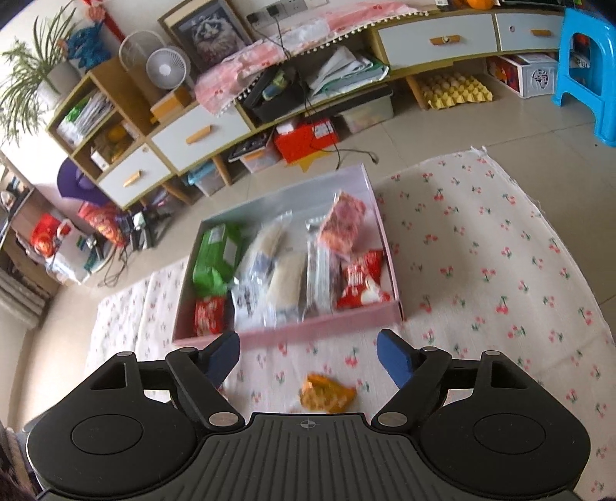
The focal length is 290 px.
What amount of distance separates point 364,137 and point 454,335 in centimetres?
93.3

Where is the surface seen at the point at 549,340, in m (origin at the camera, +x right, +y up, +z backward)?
(0.207, -0.064, -0.177)

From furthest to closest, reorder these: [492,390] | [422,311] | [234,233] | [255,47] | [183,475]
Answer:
[255,47]
[234,233]
[422,311]
[492,390]
[183,475]

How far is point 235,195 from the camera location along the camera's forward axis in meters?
1.127

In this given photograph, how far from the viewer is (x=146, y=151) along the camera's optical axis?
3.142ft

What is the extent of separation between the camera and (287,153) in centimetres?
104.8

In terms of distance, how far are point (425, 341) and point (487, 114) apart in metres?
1.012

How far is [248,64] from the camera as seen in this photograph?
776 millimetres

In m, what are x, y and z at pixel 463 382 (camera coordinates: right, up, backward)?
(0.050, -0.037, -0.077)

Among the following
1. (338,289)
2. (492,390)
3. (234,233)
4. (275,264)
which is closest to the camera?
(492,390)

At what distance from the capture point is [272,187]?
3.432 feet

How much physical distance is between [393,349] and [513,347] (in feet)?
0.549

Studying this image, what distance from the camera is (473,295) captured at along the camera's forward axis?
23.7 centimetres

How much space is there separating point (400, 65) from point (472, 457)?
1.068 m

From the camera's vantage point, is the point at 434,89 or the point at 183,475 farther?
the point at 434,89

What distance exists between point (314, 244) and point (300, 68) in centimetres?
91.1

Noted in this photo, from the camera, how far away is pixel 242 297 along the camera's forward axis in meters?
0.321

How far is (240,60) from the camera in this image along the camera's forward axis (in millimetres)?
788

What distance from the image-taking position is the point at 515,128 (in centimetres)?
72.3

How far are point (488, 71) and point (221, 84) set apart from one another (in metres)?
1.180

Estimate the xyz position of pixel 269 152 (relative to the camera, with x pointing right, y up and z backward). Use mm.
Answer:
(-157, 450, -1071)

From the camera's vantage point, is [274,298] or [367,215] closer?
[274,298]

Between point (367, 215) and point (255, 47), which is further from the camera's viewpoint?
point (255, 47)
